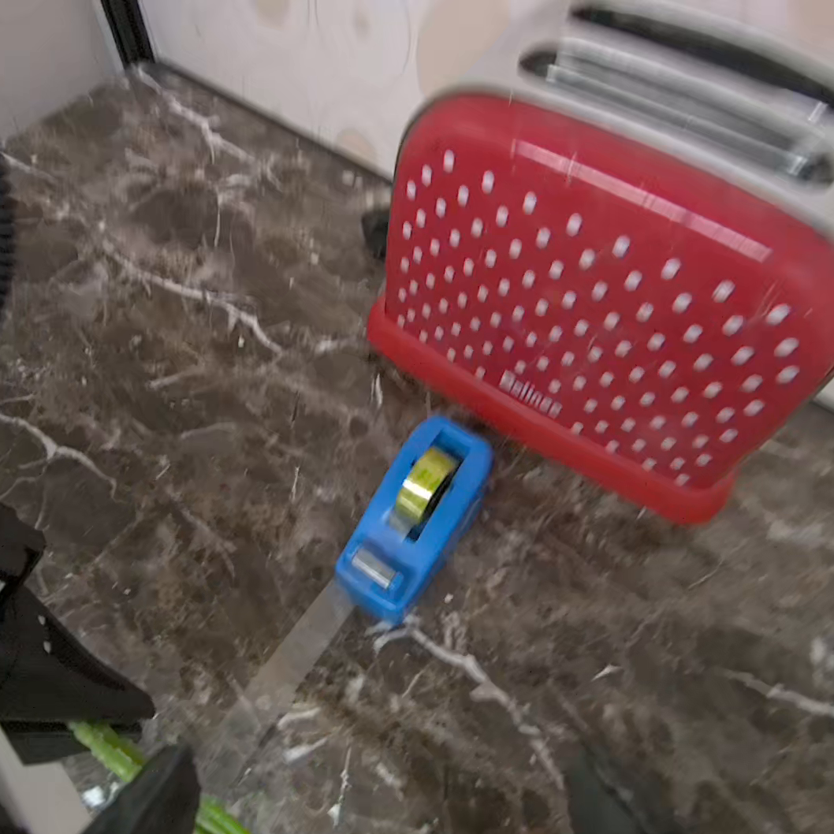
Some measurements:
<question>In the camera's view, should the gripper head left or right to get from the toaster at <643, 261> to the blue tape dispenser at <427, 500>?</question>
<answer>left</answer>
<question>If I put my fingers on the right side of the toaster at <643, 261>, from the camera's view, are they between the toaster at <643, 261> and the blue tape dispenser at <427, 500>?</question>
<answer>no</answer>
<question>Viewed upside down, would the toaster at <643, 261> look higher in the photo than the blue tape dispenser at <427, 500>?</question>
<answer>no</answer>
